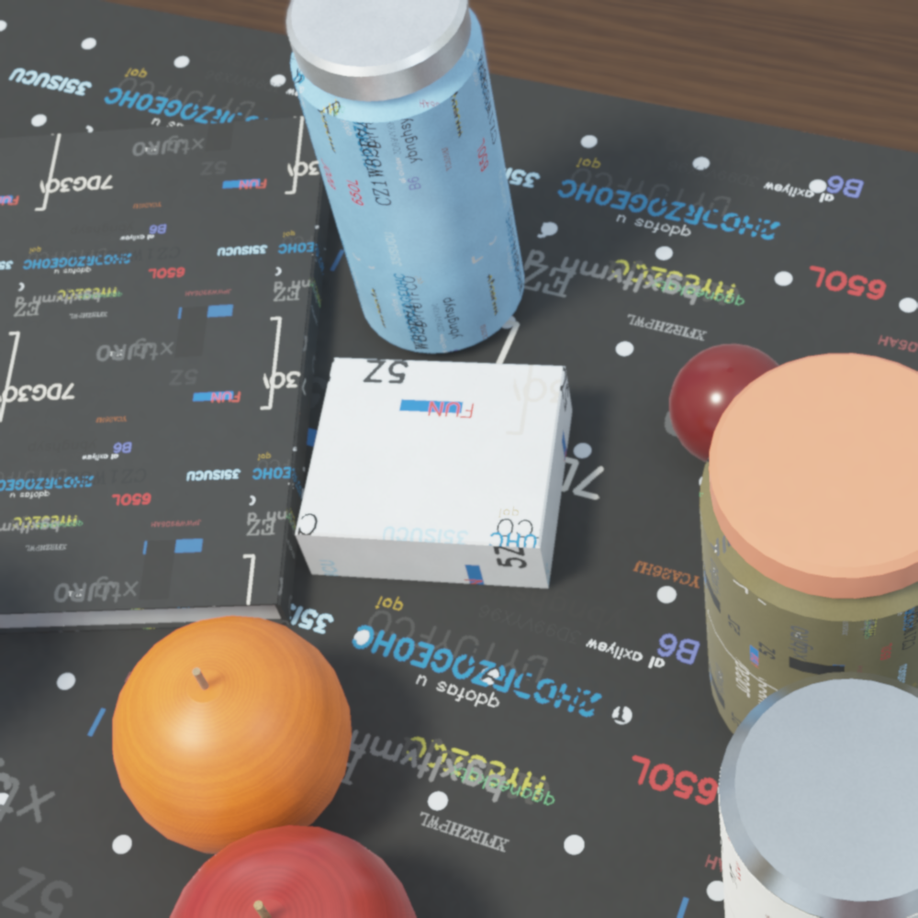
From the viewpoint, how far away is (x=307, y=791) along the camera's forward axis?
55.6 centimetres

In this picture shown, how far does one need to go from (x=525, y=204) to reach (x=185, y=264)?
13.5cm

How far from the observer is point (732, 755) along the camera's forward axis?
460mm

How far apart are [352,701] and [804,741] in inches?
7.94

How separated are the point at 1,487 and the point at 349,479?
13.3 cm

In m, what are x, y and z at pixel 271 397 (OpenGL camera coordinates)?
(-0.069, 0.022, -0.672)

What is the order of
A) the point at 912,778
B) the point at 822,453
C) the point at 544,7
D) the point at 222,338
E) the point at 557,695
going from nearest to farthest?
the point at 912,778
the point at 822,453
the point at 557,695
the point at 222,338
the point at 544,7

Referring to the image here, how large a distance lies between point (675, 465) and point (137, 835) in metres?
0.22

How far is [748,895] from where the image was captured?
460 mm

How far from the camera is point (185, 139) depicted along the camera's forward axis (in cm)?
74.9

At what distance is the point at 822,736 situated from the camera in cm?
45.7

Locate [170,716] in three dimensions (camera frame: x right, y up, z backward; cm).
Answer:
(-8.6, -7.7, -54.8)

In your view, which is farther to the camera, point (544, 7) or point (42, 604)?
point (544, 7)

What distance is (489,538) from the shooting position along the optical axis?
610 millimetres

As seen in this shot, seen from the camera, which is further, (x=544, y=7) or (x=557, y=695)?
(x=544, y=7)

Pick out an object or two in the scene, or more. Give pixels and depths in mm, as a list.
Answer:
- jar (410,164): 598 mm

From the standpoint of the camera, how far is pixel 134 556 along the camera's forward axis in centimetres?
64.2

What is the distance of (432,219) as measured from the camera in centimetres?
62.2
